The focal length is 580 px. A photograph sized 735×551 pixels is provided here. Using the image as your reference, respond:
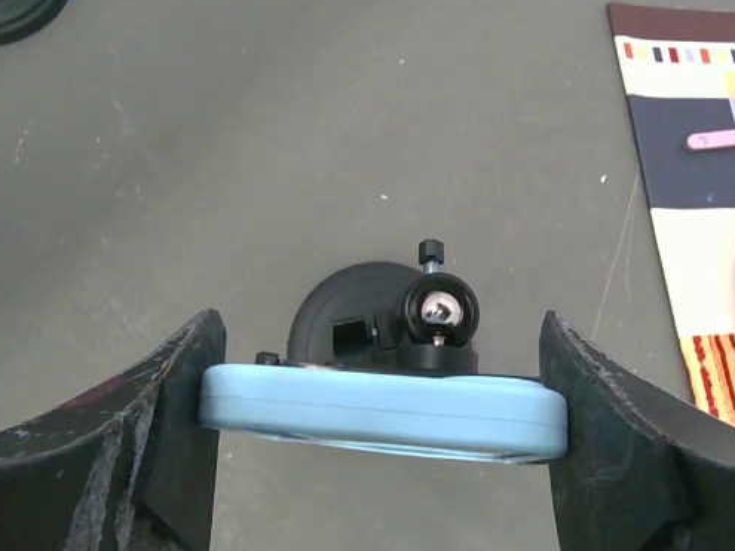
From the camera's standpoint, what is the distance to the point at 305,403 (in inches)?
4.22

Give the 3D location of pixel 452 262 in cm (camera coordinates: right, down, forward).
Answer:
(5.6, -0.9, 38.2)

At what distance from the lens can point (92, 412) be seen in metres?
0.09

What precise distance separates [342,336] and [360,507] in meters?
0.17

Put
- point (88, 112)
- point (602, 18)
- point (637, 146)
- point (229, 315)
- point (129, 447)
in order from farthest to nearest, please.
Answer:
point (602, 18), point (637, 146), point (88, 112), point (229, 315), point (129, 447)

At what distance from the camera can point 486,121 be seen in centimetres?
40.9

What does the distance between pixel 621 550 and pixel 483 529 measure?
279 millimetres

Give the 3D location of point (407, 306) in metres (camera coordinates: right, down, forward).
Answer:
(0.013, 0.010, 0.191)

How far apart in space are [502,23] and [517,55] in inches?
1.18

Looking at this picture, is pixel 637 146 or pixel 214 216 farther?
pixel 637 146

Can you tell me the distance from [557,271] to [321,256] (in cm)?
15.8

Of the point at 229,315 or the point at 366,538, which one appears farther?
the point at 229,315

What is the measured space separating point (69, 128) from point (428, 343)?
1.016 feet

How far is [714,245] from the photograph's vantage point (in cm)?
39.9

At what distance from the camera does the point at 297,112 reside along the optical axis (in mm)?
398

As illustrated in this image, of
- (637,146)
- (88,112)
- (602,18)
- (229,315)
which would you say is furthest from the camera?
(602,18)

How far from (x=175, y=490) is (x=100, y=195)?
316mm

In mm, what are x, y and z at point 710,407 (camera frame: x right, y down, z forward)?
(220, 85, 361)

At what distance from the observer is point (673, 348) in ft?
1.25

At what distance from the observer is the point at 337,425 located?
10.6cm

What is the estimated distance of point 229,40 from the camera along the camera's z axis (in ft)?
1.33

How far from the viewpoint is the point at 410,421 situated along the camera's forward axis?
10.5 centimetres

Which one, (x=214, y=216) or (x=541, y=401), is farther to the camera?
(x=214, y=216)
